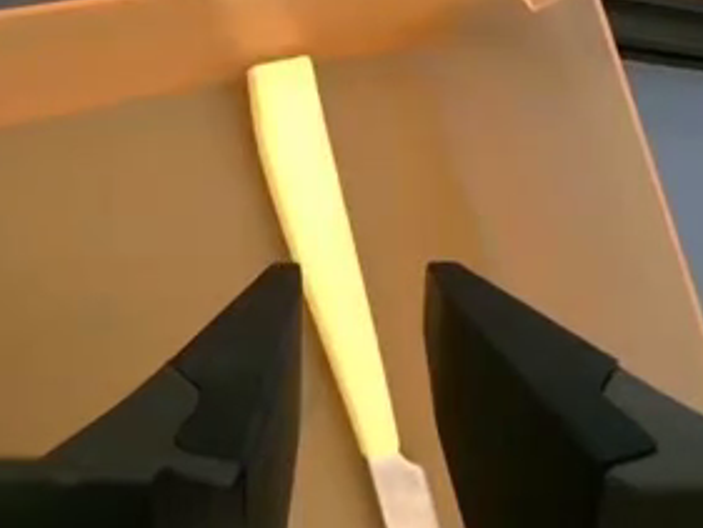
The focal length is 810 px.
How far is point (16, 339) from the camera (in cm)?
20.2
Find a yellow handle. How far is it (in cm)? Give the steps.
Location: (286, 103)
Edges: (275, 64), (367, 456)
Span in pixels = sqrt((367 - 275)^2 + (456 - 64)^2) = 403 px
Physical span ≈ 10.9 cm
Depth = focal length * physical span / span in pixels = 810 * 10.9 / 403 = 21.9 cm
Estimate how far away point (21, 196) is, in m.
0.209
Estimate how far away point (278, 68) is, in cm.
22.2
